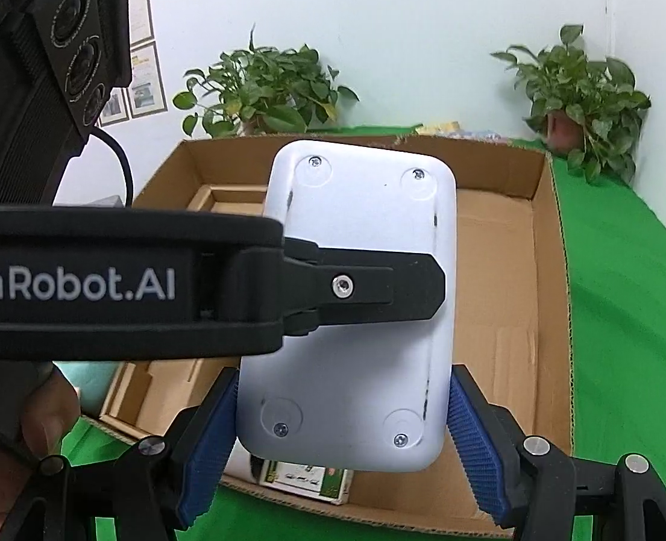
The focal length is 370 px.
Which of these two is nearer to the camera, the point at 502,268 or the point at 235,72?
the point at 502,268

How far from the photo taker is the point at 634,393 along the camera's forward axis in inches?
11.16

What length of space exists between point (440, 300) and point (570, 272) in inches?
18.64

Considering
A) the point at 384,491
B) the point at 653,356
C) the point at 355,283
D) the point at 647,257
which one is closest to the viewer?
the point at 355,283

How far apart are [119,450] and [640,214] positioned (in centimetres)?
99.7

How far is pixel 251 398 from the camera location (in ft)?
0.361

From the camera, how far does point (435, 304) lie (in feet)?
0.361

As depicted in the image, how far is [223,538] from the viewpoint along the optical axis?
230 millimetres

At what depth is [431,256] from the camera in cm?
10.9

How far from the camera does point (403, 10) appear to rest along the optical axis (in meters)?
0.945

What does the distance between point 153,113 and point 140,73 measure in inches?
8.30

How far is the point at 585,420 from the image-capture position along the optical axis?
0.907 feet

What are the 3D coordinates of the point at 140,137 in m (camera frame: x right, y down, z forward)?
(-0.922, -0.638, 1.524)

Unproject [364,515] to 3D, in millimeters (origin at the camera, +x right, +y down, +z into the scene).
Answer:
(20, 159, 202)

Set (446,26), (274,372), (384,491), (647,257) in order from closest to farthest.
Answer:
(274,372), (384,491), (647,257), (446,26)

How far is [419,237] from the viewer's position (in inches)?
4.72

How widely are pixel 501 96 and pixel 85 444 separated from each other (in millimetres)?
1304

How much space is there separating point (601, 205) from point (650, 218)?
0.130 meters

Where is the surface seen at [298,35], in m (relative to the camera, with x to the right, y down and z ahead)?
(-0.125, -0.808, 1.091)

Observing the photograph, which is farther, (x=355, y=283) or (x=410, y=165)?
(x=410, y=165)

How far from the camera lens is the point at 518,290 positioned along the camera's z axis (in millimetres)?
329
